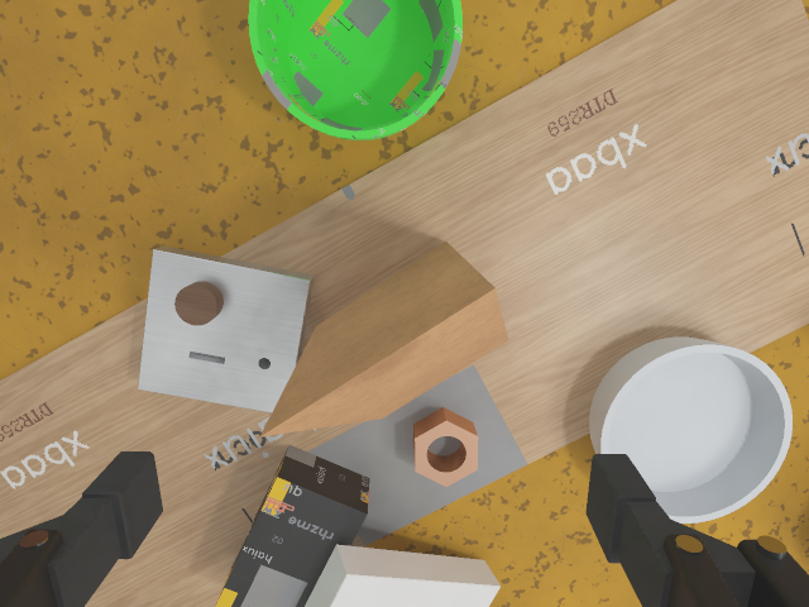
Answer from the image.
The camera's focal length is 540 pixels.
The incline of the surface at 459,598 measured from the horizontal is 22°.
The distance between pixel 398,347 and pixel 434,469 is 17 centimetres.
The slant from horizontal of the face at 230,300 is 1°.
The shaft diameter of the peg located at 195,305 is 2 centimetres.
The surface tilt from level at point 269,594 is 0°.
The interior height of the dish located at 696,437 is 2 centimetres.
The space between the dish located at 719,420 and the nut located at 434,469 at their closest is 7 centimetres.
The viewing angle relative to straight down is 13°.
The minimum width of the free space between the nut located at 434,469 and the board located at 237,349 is 8 centimetres.
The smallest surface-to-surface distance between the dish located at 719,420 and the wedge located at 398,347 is 7 centimetres.
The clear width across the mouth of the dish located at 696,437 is 11 centimetres.
